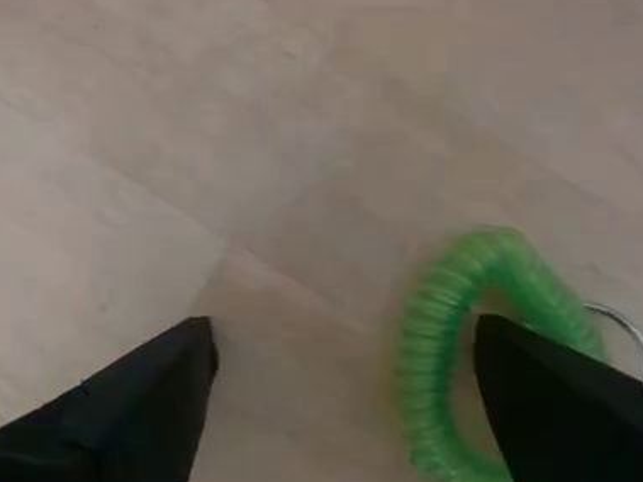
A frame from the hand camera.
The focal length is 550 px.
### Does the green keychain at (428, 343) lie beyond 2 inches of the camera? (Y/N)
Y

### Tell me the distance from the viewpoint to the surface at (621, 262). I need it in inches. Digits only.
4

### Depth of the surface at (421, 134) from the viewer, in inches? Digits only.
5

